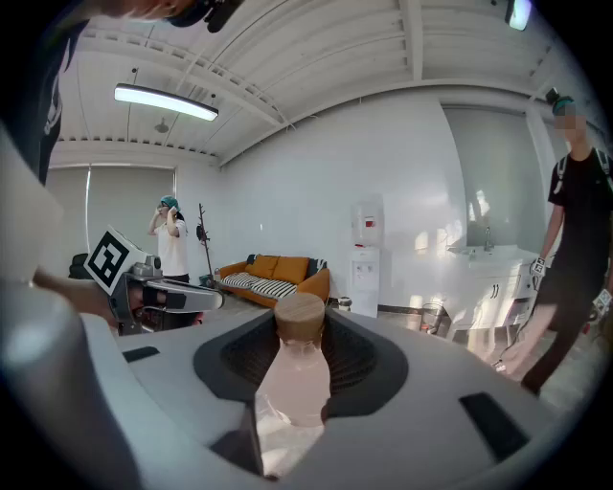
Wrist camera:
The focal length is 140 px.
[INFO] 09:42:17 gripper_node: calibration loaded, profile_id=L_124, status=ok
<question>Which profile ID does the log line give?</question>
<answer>The log line gives the profile ID L_124.</answer>
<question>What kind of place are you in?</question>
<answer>You are indoors, in a bright room with white walls and a white ceiling with strip lights.</answer>
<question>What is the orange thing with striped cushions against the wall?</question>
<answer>It is an orange sofa.</answer>
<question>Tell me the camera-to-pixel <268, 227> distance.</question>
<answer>2.47 m.</answer>
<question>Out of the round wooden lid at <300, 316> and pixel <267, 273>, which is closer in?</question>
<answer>The round wooden lid at <300, 316>.</answer>
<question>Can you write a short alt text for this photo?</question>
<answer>Fisheye view from a gripper holding a clear object with a round wooden top, with people standing in a white room behind it.</answer>
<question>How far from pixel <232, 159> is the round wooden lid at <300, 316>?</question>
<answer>3.76 m.</answer>
